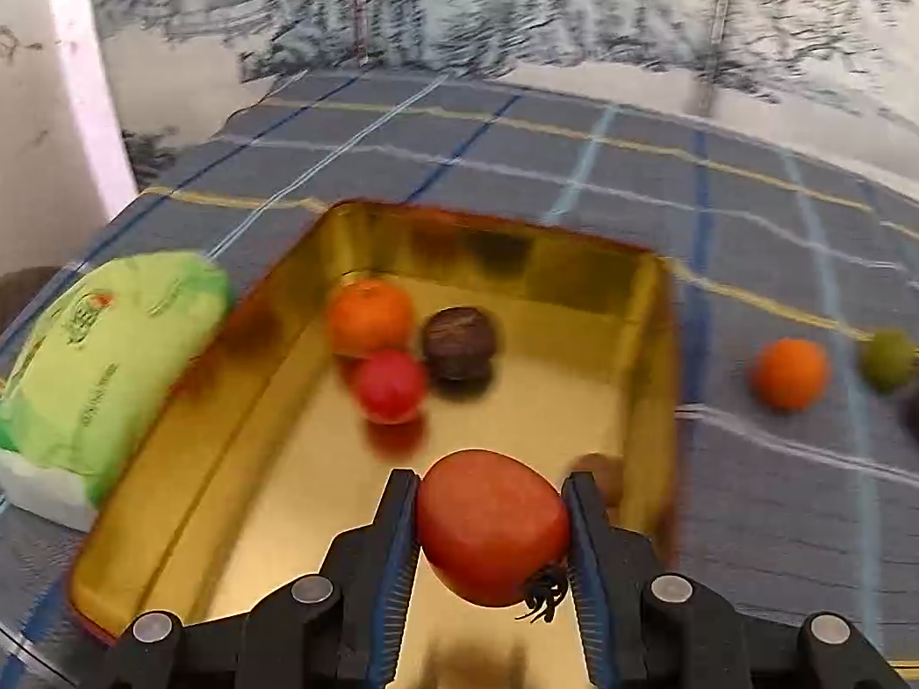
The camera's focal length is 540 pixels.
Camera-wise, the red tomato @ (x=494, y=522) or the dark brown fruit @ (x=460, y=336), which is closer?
the red tomato
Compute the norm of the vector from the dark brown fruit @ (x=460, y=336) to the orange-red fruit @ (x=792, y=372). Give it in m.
0.160 meters
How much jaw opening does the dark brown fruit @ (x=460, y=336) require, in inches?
1.3 inches
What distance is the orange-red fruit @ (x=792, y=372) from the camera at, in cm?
23.2 centimeters
